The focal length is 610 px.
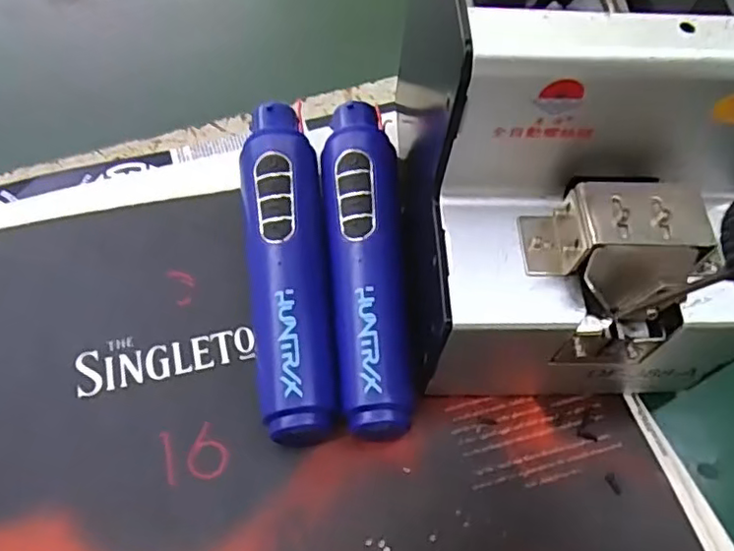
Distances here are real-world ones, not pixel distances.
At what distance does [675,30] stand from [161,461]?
25.3 cm

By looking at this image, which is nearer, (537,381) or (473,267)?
(473,267)

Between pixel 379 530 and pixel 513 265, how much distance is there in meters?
0.122

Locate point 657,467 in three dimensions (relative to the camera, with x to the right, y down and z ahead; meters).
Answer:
(0.127, 0.084, 0.266)

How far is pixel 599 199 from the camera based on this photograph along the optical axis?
0.694 feet

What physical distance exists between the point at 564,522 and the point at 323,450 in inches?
4.15

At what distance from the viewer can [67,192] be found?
0.327 metres

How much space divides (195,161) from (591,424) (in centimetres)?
24.9

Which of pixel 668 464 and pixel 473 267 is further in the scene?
pixel 668 464

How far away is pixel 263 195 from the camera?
0.292 metres

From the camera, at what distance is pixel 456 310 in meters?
0.214

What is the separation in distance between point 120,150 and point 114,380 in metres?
0.144

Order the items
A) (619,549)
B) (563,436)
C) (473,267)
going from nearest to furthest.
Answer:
(473,267)
(619,549)
(563,436)

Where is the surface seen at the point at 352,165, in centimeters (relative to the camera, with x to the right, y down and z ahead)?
(-0.7, -5.4, 30.1)

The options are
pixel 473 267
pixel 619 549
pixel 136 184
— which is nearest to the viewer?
pixel 473 267

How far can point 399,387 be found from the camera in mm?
256

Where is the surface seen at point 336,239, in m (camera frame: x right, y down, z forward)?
(-0.014, -0.017, 0.291)

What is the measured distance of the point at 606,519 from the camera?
0.254 metres

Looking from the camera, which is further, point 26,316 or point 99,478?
point 26,316

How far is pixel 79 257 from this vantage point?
30.7 centimetres

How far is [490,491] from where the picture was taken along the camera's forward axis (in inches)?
10.21

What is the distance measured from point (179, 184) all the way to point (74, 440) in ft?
0.466

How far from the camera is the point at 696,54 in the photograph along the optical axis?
187 millimetres
